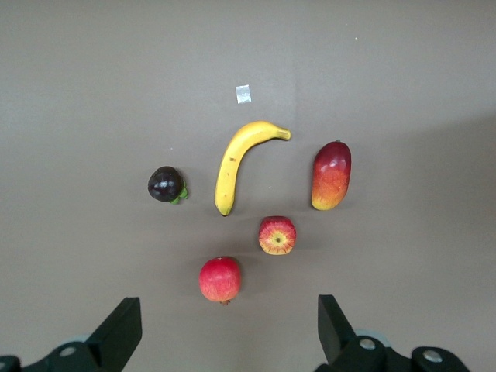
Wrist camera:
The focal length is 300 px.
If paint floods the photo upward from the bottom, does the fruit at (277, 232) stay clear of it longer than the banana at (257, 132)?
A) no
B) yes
A

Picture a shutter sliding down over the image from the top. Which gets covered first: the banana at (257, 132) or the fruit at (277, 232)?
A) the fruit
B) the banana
B

